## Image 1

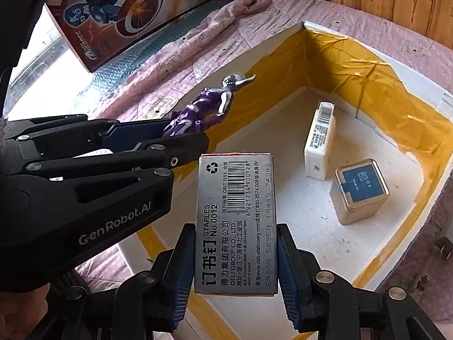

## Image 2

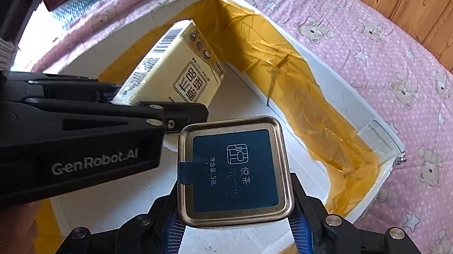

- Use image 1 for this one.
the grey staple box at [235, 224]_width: 3.7 cm
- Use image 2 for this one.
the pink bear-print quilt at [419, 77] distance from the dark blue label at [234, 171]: 39.9 cm
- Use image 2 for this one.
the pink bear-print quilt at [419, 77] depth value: 29.6 cm
